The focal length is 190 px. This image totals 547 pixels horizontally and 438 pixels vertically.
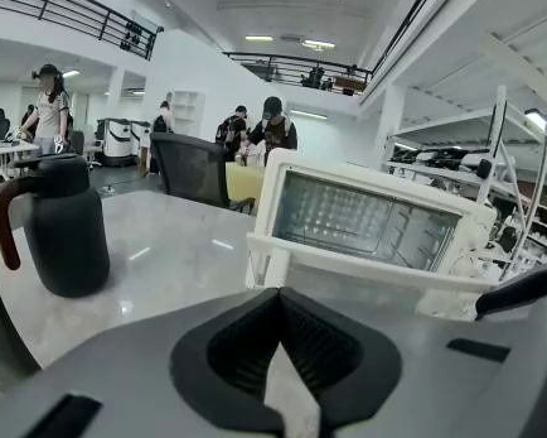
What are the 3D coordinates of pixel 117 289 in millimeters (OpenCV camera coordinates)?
(-272, 131, 278)

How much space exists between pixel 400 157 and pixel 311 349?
2719 mm

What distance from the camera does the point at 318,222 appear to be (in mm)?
538

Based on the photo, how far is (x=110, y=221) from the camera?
17.86 inches

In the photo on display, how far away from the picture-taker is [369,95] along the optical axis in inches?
133.38

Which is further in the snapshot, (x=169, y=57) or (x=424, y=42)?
(x=169, y=57)

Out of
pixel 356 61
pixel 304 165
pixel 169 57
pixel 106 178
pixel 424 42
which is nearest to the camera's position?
pixel 304 165

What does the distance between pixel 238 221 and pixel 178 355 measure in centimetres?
61.5

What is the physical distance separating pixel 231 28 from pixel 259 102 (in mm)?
3833

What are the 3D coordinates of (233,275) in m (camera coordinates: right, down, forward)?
(-0.084, 0.122, 0.399)

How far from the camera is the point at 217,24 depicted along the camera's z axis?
13.186 feet

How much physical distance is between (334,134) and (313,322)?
18.181 feet

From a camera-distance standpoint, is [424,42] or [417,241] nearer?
[417,241]

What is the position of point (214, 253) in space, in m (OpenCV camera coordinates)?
(-0.143, 0.085, 0.459)

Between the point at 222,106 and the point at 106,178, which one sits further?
the point at 222,106

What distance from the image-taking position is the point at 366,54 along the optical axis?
3795 mm

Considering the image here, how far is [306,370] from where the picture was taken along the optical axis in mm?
87

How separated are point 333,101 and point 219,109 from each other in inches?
117.53

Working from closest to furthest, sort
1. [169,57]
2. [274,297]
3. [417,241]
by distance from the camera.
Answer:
[274,297]
[417,241]
[169,57]

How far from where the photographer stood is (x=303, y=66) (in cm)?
422.8

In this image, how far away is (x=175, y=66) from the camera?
329.7 centimetres

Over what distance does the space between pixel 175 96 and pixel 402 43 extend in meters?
4.379

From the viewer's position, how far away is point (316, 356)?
0.080 meters
